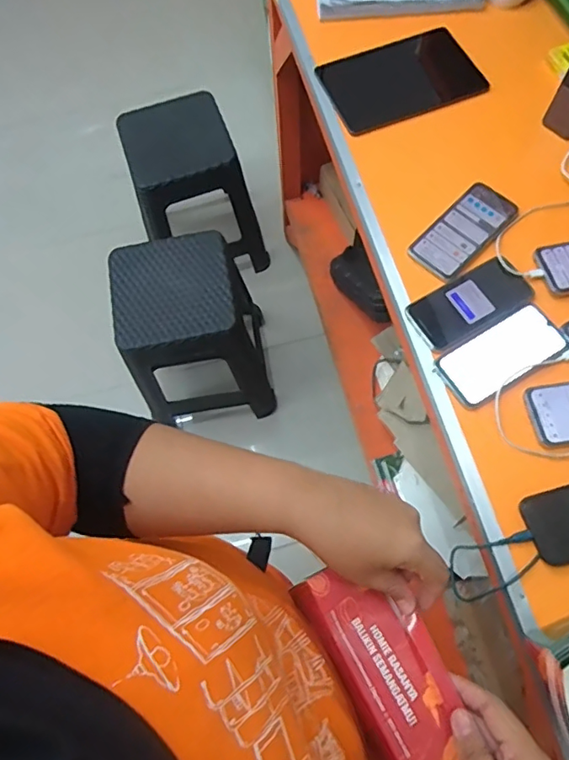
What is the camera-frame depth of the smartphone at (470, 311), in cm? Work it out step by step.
Edges: (423, 335), (522, 279)
True span across the view: about 15.8 cm
Span in the image = sqrt((522 - 423)^2 + (335 - 279)^2) = 114 px
Focal length: about 520 px
Depth = focal length * true span / span in the image = 520 * 15.8 / 114 = 72.1 cm
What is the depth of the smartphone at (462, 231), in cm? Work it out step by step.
Edges: (425, 268), (500, 194)
True span across the view: about 15.5 cm
Span in the image = sqrt((500 - 425)^2 + (268 - 194)^2) = 105 px
Depth = focal length * true span / span in the image = 520 * 15.5 / 105 = 76.8 cm
